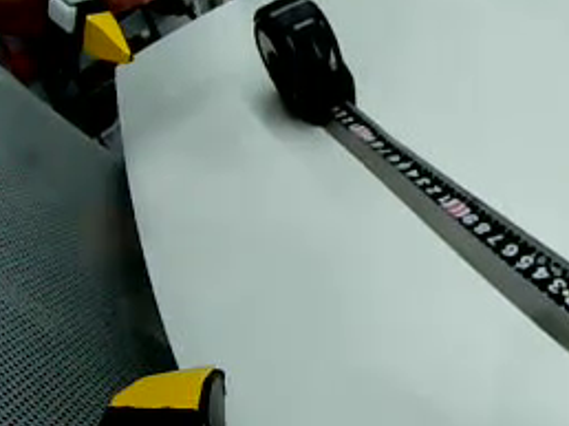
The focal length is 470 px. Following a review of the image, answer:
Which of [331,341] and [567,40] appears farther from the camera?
[567,40]

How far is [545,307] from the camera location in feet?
0.575

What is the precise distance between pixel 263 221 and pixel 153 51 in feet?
1.433

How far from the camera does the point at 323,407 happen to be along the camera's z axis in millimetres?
200

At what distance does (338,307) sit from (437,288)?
5.0cm

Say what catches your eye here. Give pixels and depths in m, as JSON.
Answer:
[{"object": "case", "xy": [305, 54], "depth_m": 0.311}]

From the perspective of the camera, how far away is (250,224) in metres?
0.292

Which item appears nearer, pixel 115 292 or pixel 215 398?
pixel 215 398

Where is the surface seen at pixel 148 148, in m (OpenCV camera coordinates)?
(-0.124, -0.051, 0.405)

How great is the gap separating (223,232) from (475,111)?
0.181 meters

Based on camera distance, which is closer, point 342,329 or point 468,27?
point 342,329

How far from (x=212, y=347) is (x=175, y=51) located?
0.446m

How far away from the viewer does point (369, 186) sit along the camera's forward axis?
0.274 meters

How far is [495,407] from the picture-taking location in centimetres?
16.7

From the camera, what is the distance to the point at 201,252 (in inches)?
11.53

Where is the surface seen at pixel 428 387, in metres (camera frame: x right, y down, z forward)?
(0.056, 0.076, 0.185)

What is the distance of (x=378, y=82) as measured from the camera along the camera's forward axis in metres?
0.342

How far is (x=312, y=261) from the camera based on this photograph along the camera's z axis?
0.256 meters
